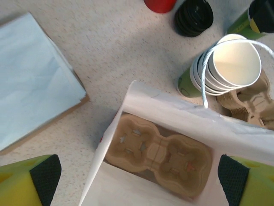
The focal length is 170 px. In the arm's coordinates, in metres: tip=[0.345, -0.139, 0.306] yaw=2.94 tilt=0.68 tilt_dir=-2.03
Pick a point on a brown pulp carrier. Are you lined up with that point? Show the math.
Brown pulp carrier: at (158, 152)
Going straight down, the gripper lands at: (114, 140)
Gap right in the picture ≈ 0.087 m
Gap up in the picture ≈ -0.021 m
Picture right, in the arm's axes = (cos(yaw), sin(yaw)) = (cos(2.94), sin(2.94)) = (-0.980, 0.200)
Picture up, in the arm's axes = (-sin(yaw), cos(yaw)) = (-0.200, -0.980)
Move = gap right · picture right + gap up · picture up = 0.087 · (-0.980, 0.200) + (-0.021) · (-0.200, -0.980) = (-0.081, 0.038) m
New position = tip + move = (0.345, -0.139) + (-0.081, 0.038) = (0.264, -0.101) m
Distance to move = √((-0.081)² + 0.038²) = 0.089 m
Lined up (within 0.02 m)? 0.089 ≥ 0.02, so no
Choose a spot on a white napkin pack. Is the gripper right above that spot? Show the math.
White napkin pack: at (34, 73)
Going straight down, the gripper lands at: (114, 140)
Gap right in the picture ≈ -0.157 m
Gap up in the picture ≈ 0.128 m
Picture right, in the arm's axes = (cos(yaw), sin(yaw)) = (cos(2.94), sin(2.94)) = (-0.980, 0.200)
Picture up, in the arm's axes = (-sin(yaw), cos(yaw)) = (-0.200, -0.980)
Move = gap right · picture right + gap up · picture up = -0.157 · (-0.980, 0.200) + 0.128 · (-0.200, -0.980) = (0.128, -0.157) m
New position = tip + move = (0.345, -0.139) + (0.128, -0.157) = (0.473, -0.296) m
Distance to move = √(0.128² + (-0.157)²) = 0.203 m
Lined up (within 0.02 m)? 0.203 ≥ 0.02, so no
